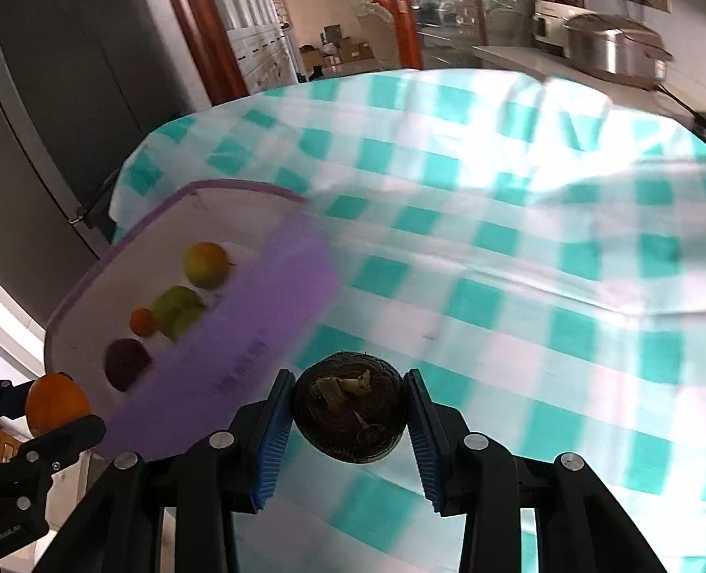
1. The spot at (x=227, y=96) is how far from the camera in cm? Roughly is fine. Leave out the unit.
107
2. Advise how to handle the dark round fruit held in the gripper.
Grip it gently from both sides so it isn't squashed or dropped.
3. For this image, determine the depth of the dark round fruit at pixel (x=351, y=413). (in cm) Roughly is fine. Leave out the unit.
10
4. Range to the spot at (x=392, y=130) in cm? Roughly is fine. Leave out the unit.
48
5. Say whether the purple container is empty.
No, it has fruit in it.
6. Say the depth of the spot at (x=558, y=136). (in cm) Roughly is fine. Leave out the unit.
36
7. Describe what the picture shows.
A black gripper holds a dark round fruit above a table covered with a teal and white checked cloth, beside a purple container of fruit, with a kitchen appliance on a counter behind.
